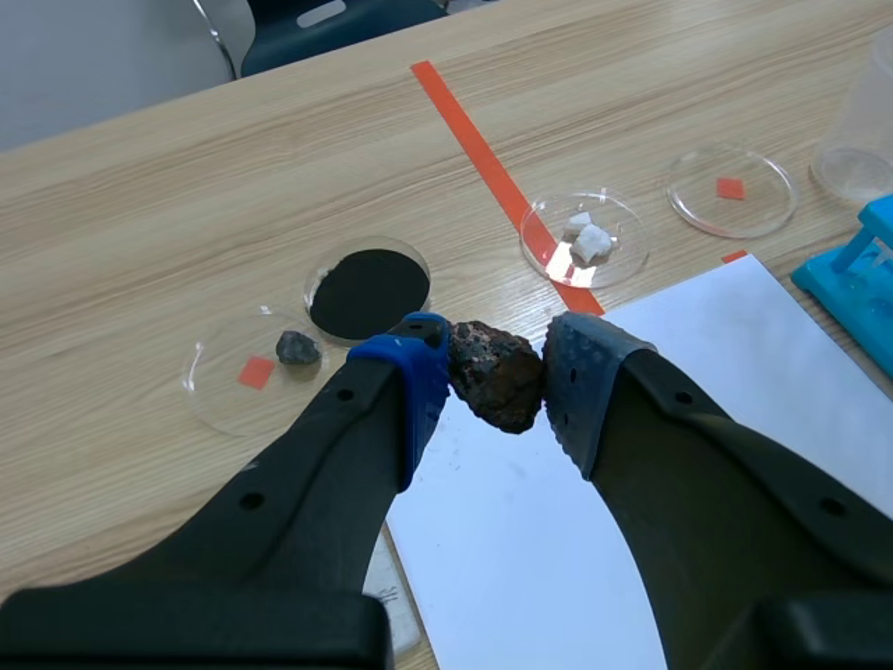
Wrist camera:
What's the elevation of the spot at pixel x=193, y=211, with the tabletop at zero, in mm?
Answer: 0
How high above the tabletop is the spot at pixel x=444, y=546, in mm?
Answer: 0
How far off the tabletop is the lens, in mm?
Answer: 308
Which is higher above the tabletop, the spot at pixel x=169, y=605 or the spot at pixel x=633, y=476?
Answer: spot at pixel x=169, y=605
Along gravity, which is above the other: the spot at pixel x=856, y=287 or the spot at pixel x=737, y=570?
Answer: spot at pixel x=737, y=570
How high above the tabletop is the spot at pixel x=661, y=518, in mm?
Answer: 202
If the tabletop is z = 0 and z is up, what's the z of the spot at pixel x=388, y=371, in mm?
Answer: 210
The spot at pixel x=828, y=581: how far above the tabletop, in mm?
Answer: 234
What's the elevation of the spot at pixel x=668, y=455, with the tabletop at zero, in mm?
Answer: 211
